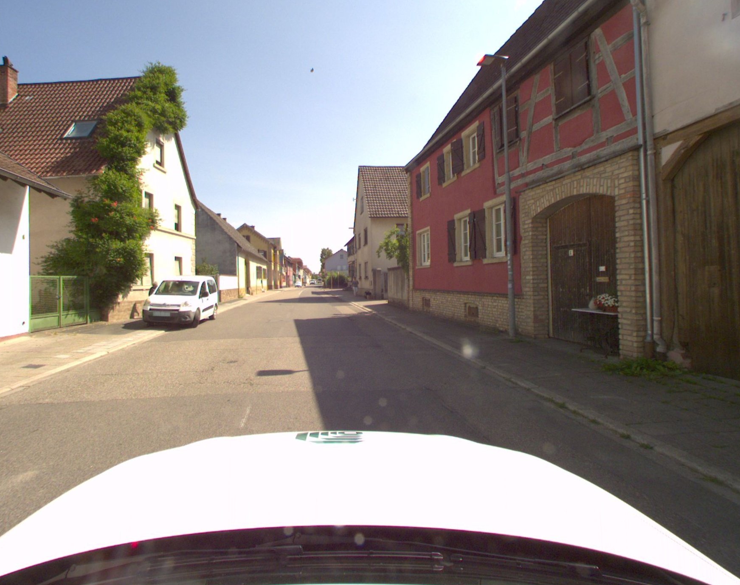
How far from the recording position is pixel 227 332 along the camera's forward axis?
1188cm

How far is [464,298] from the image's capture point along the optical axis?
13.2 metres

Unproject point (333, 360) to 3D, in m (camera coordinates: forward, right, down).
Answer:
(7.74, -0.72, 1.24)

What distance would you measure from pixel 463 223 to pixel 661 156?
7.35 m

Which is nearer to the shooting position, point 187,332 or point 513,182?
point 513,182

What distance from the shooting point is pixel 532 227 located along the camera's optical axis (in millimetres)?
9548

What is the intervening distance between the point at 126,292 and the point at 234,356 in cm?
968

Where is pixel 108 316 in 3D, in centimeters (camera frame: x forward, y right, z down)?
(1411, -958, 87)

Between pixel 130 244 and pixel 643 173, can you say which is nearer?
pixel 643 173

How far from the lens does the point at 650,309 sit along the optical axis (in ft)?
22.6

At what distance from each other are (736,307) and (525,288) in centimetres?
407

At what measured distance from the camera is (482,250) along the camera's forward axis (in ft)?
39.3

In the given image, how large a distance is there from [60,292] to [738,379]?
18.1 metres

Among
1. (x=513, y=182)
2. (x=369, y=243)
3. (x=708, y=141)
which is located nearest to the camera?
(x=708, y=141)

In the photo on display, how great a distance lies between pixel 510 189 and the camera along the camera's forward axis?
1054cm

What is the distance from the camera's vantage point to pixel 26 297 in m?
10.4

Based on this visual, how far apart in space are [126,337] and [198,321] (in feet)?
9.14

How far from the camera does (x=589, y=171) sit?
7.80 m

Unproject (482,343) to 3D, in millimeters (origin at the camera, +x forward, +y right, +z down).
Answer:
(9518, 2437, 1083)

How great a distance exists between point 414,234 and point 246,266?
92.7 feet

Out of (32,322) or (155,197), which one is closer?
(32,322)

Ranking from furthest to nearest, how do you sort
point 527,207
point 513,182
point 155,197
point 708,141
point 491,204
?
point 155,197, point 491,204, point 513,182, point 527,207, point 708,141

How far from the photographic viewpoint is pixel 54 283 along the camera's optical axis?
12905mm
